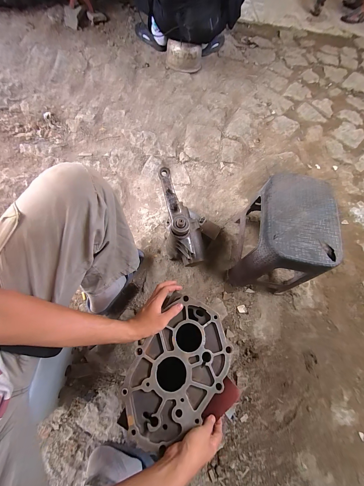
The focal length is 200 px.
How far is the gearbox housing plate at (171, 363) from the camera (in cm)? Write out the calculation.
Opposite edges: (174, 292), (174, 442)
True span ~ 31.5 cm
Span in pixels = 442 - 292 = 150 px
Depth = focal length * true span / span in pixels = 200 * 31.5 / 150 = 42.0 cm
